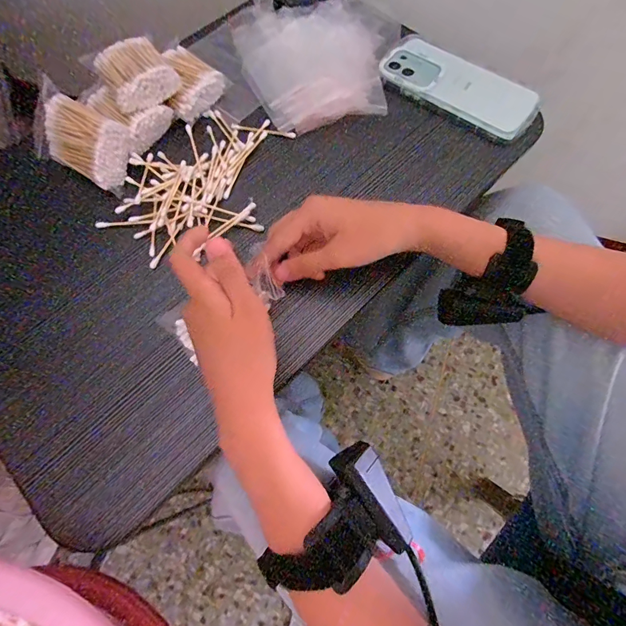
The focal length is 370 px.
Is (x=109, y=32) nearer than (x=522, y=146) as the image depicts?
No

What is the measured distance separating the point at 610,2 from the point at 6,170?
0.68 meters

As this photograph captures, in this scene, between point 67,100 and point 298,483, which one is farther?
point 67,100

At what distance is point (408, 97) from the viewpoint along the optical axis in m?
0.39

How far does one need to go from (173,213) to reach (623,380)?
43.4cm

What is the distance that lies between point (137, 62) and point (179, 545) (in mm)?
756

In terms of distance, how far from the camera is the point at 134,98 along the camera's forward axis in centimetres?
34.8

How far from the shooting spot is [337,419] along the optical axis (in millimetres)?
759

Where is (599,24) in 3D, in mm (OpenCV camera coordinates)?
(346, -348, 447)

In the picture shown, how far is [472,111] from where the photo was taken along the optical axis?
1.245 feet

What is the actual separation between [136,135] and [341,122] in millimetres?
204

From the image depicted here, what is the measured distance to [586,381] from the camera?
339 millimetres

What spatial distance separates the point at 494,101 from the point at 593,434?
338 mm

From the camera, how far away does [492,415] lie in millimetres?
752

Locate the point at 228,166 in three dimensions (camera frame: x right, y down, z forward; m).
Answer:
(-0.084, -0.144, 0.364)

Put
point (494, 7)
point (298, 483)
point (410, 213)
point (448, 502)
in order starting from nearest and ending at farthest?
1. point (298, 483)
2. point (410, 213)
3. point (494, 7)
4. point (448, 502)

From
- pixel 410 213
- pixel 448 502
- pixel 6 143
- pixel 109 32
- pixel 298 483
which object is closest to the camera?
pixel 298 483

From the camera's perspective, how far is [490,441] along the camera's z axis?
0.74 meters

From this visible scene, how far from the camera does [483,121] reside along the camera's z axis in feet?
1.24

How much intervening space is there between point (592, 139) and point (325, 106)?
47.3cm

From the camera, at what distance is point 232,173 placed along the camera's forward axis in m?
0.36

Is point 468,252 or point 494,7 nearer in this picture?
point 468,252

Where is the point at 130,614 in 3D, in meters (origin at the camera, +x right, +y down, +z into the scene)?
(-0.146, 0.240, 0.295)
